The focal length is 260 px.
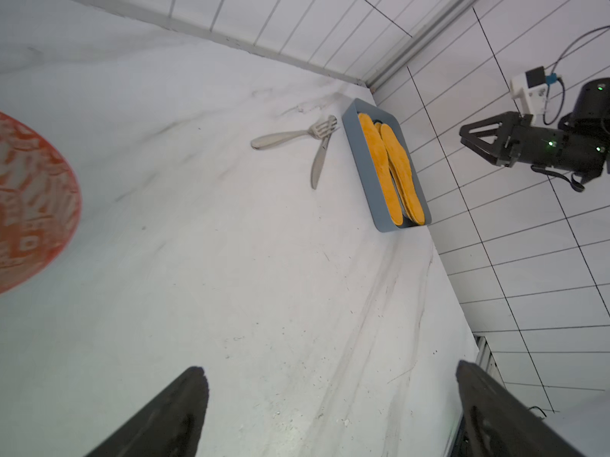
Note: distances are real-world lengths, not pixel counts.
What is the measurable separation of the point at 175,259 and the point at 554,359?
0.800 m

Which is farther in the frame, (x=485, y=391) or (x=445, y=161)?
(x=445, y=161)

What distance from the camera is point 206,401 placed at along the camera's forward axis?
9.9 cm

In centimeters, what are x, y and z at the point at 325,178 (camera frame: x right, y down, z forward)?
(3.8, -8.0, 44.0)

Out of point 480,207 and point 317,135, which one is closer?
point 317,135

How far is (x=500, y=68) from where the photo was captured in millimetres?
515

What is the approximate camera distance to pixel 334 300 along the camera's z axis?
1.211 ft

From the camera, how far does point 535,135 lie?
1.191ft

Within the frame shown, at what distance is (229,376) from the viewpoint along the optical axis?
253 millimetres

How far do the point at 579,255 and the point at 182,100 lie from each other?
29.62 inches

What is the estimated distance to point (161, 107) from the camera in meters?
0.293

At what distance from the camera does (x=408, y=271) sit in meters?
0.528

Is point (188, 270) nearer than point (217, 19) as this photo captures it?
Yes

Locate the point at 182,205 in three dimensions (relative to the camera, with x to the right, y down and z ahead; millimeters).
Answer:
(-124, -23, 275)

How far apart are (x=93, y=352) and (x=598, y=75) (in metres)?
0.798

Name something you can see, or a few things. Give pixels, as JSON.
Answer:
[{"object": "patterned orange bowl", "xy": [7, 197]}]

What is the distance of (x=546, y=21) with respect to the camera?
0.454 metres

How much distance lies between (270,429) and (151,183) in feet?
0.844
